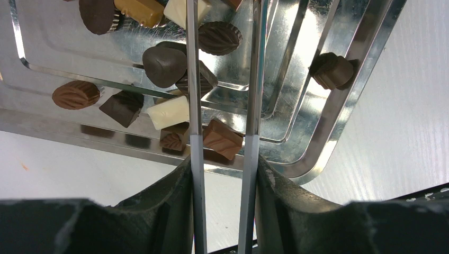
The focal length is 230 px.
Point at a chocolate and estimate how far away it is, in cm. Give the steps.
Location: (75, 95)
Edges: (54, 102), (97, 88)
Size in pixels = sqrt((97 - 54)**2 + (102 - 88)**2) = 45 px
True size ~ 3.6 cm
Depth = focal length * true size / size in pixels = 230 * 3.6 / 45 = 18.4 cm
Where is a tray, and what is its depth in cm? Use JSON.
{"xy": [345, 27], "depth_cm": 17.3}
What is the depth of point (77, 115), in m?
0.215
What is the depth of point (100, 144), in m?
0.217
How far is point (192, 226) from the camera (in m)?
0.110
